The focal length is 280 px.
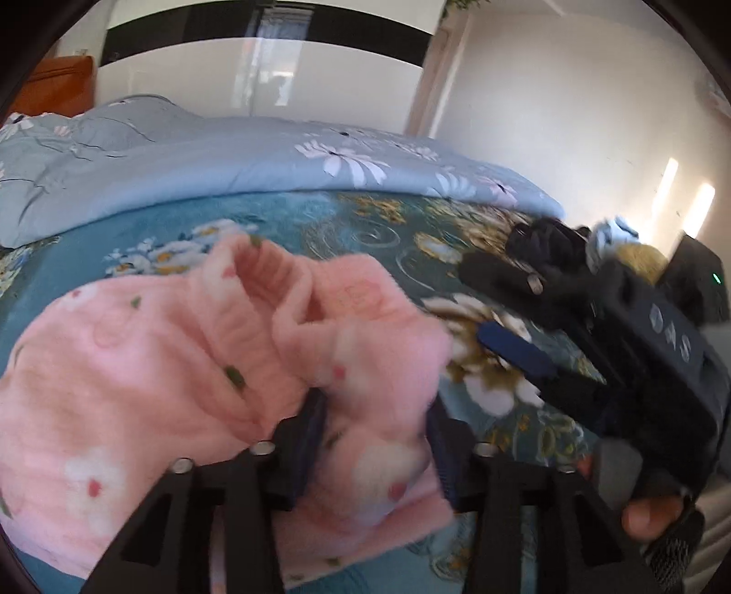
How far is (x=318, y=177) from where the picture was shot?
45.5 centimetres

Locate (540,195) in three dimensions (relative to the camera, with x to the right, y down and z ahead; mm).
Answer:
(560, -413, 732)

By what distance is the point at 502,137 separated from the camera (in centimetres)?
194.9

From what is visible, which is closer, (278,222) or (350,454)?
(350,454)

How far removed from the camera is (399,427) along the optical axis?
3.88 inches

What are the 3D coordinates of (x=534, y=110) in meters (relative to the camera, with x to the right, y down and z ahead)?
(1.378, -1.766, 1.541)

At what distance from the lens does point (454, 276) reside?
351 mm

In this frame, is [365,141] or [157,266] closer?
[157,266]

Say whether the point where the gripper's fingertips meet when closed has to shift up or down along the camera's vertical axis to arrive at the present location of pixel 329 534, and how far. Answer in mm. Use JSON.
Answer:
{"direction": "down", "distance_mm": 47}

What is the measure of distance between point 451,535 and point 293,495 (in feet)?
0.464

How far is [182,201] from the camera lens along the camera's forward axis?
37.5cm

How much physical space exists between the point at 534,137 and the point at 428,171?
2.025 meters

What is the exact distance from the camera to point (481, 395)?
0.223 metres

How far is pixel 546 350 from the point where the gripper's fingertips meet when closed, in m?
0.265

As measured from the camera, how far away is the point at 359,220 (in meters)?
0.413

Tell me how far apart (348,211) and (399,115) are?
1.583 meters

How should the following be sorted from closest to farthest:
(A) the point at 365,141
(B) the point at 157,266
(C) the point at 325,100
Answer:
(B) the point at 157,266
(A) the point at 365,141
(C) the point at 325,100

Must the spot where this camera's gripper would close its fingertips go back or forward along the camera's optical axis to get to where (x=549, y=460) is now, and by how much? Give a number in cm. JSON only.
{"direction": "forward", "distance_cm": 5.5}

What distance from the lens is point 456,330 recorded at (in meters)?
0.275

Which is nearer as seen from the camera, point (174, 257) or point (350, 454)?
point (350, 454)

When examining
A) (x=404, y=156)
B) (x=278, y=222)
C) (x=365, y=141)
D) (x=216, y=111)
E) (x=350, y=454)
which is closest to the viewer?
(x=350, y=454)

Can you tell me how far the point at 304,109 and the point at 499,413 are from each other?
1.754 metres

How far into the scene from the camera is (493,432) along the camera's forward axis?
19.9 centimetres

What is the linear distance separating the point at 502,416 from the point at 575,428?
0.097m

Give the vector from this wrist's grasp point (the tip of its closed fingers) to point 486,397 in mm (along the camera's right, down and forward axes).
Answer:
(102, 31, 93)

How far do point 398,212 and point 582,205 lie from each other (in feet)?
6.218

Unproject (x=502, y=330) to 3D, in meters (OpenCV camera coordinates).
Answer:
(0.085, 0.006, 0.166)
